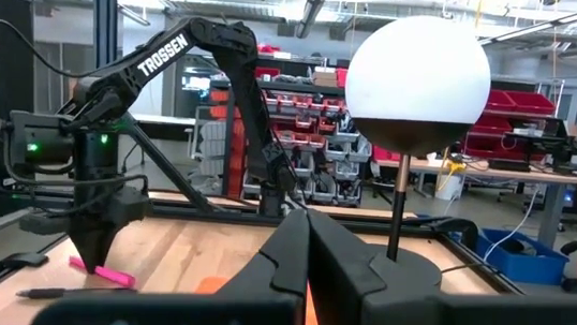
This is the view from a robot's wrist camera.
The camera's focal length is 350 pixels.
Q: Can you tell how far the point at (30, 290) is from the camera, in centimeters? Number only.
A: 42.1
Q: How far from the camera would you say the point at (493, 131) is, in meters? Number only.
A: 3.562
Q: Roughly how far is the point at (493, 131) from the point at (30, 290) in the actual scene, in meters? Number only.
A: 3.964
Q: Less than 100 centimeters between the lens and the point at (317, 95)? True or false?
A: False
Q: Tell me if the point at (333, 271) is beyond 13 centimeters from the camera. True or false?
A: False
